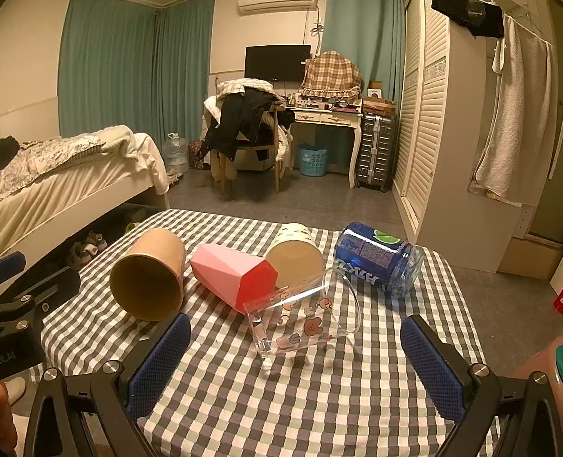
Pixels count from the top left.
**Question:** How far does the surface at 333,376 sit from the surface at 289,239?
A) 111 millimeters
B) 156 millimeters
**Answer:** B

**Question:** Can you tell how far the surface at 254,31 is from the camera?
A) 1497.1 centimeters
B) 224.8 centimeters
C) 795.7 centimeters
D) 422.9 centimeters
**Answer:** B

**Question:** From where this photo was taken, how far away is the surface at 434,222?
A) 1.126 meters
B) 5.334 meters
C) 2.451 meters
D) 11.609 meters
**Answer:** A

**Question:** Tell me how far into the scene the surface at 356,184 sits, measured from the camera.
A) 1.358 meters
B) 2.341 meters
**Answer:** B

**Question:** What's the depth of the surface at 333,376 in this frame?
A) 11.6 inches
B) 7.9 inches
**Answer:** B

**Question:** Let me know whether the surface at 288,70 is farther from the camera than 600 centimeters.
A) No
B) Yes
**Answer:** A

